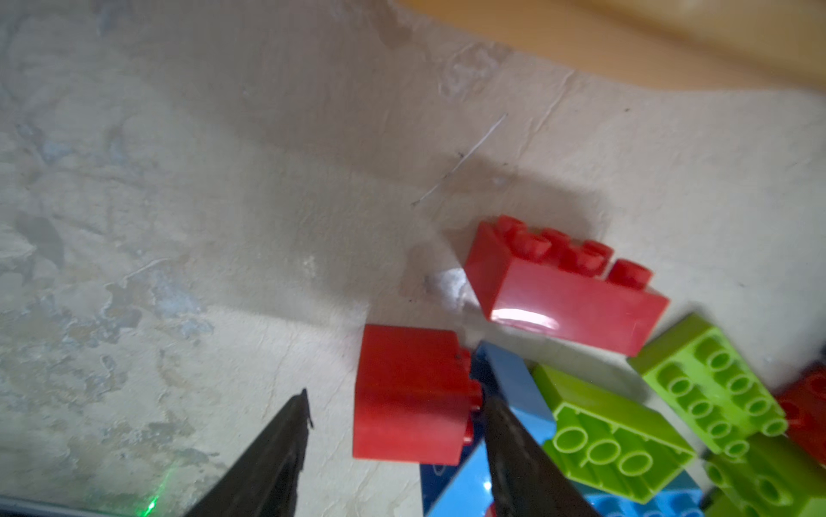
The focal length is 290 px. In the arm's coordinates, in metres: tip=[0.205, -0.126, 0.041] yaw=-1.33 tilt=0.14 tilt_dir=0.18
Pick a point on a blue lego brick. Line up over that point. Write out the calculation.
Blue lego brick: at (675, 501)
Spot straight below the gripper: (393, 412)
Error right in the picture ~ 0.127 m
Error up in the picture ~ -0.064 m
Picture right, in the arm's axes = (cos(yaw), sin(yaw)) = (cos(-1.33), sin(-1.33)) = (0.238, -0.971)
Picture up, in the arm's axes = (-sin(yaw), cos(yaw)) = (0.971, 0.238)
Move = error right * picture right + error up * picture up = 0.127 * (0.238, -0.971) + (-0.064) * (0.971, 0.238) = (-0.032, -0.139) m
New position = tip + move = (0.205, -0.126) + (-0.032, -0.139) = (0.173, -0.265) m
Distance to move = sqrt((-0.032)**2 + (-0.139)**2) = 0.143 m
Lined up before moving (within 0.02 m)? 0.143 >= 0.02, so no
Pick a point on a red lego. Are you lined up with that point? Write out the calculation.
Red lego: at (534, 277)
Spot straight below the gripper: (393, 412)
Error right in the picture ~ 0.039 m
Error up in the picture ~ 0.046 m
Picture right, in the arm's axes = (cos(yaw), sin(yaw)) = (cos(-1.33), sin(-1.33)) = (0.238, -0.971)
Picture up, in the arm's axes = (-sin(yaw), cos(yaw)) = (0.971, 0.238)
Move = error right * picture right + error up * picture up = 0.039 * (0.238, -0.971) + 0.046 * (0.971, 0.238) = (0.054, -0.027) m
New position = tip + move = (0.205, -0.126) + (0.054, -0.027) = (0.259, -0.153) m
Distance to move = sqrt(0.054**2 + (-0.027)**2) = 0.060 m
Lined up (within 0.02 m)? 0.060 >= 0.02, so no
